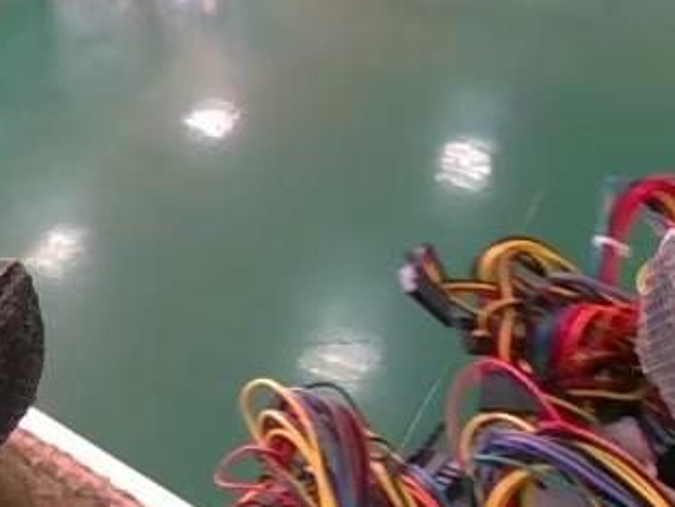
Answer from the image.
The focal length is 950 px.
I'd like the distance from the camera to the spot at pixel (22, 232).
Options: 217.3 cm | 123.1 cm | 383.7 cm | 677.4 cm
217.3 cm
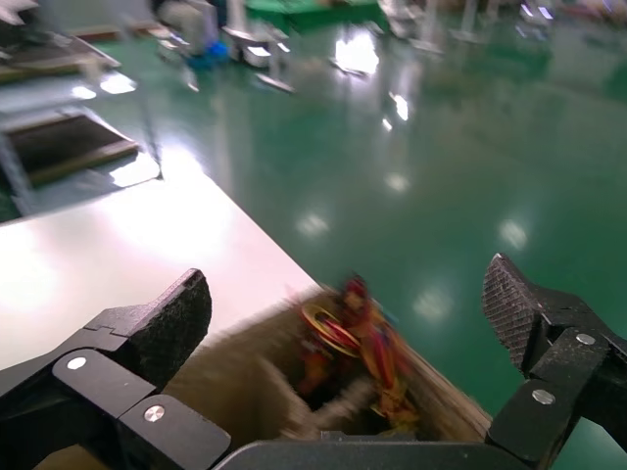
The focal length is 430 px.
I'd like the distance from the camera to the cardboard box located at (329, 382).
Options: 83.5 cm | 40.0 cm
40.0 cm
